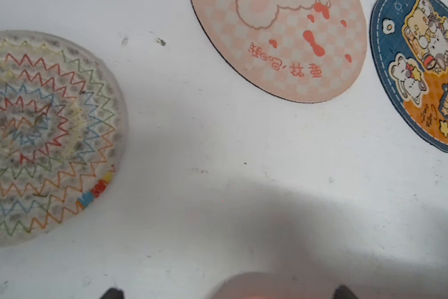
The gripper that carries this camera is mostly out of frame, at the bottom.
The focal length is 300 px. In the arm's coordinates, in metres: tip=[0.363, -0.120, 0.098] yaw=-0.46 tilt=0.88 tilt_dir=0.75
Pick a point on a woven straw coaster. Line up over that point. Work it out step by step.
Woven straw coaster: pixel (5, 120)
Going straight down, the gripper lands at: (167, 273)
Gap right in the picture ≈ -0.090 m
Gap up in the picture ≈ 0.071 m
Picture right, in the arm's axes = (cos(yaw), sin(yaw)) = (cos(-0.46), sin(-0.46)) = (0.896, -0.444)
Picture up, in the arm's axes = (-sin(yaw), cos(yaw)) = (0.444, 0.896)
Move = gap right × picture right + gap up × picture up = -0.090 × (0.896, -0.444) + 0.071 × (0.444, 0.896) = (-0.049, 0.104) m
New position = tip + move = (0.363, -0.120) + (-0.049, 0.104) = (0.314, -0.016) m
Length of the move = √((-0.049)² + 0.104²) = 0.115 m
Lined up already (within 0.02 m)? 0.115 ≥ 0.02, so no
